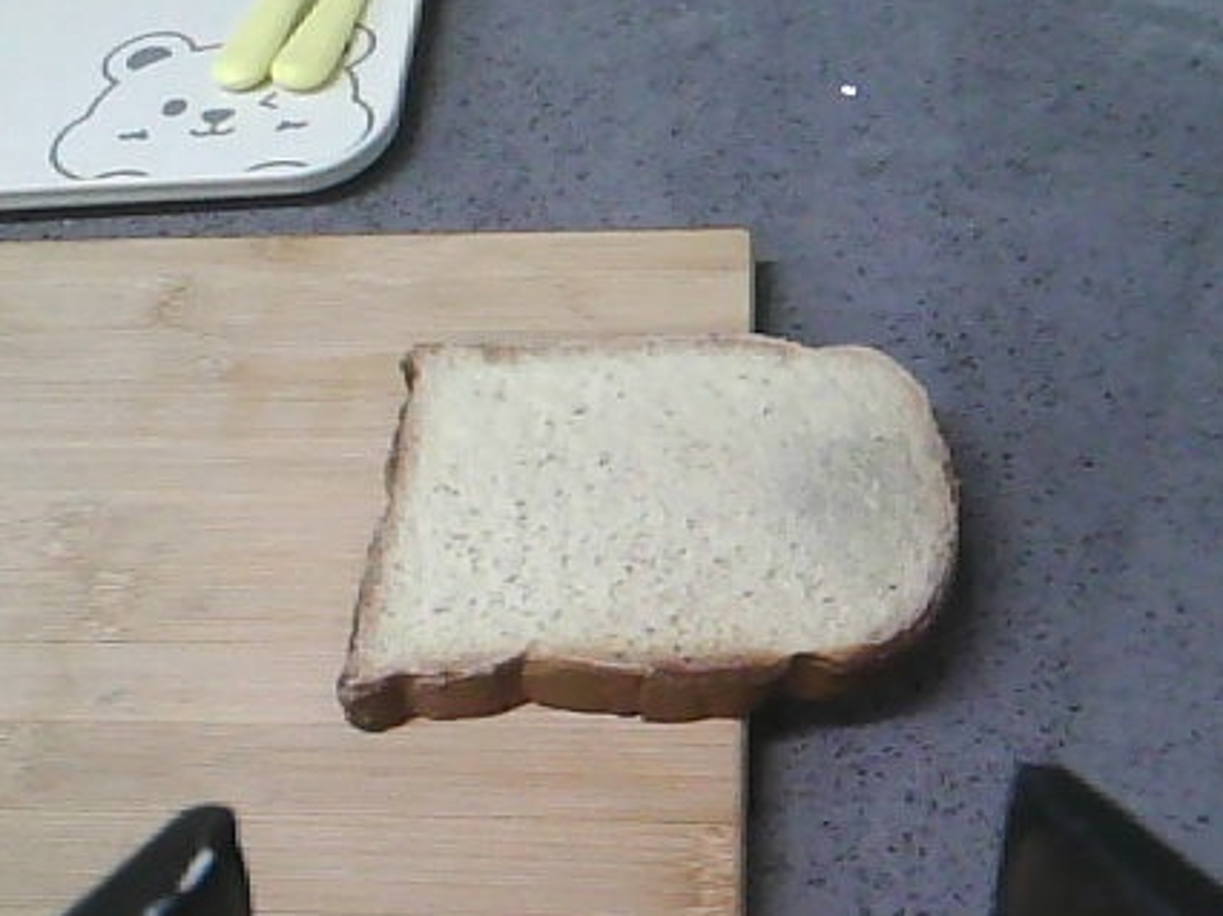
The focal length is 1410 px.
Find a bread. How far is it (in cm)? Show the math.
Location: (647, 526)
Edges: (378, 536), (955, 520)
Apparent size = sqrt((955 - 378)^2 + (536 - 520)^2) = 577 px
Actual size ≈ 13.4 cm
Distance = focal length * actual size / apparent size = 1410 * 13.4 / 577 = 32.7 cm
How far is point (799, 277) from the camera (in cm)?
43.1
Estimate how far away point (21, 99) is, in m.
0.527
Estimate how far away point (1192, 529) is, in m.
0.355
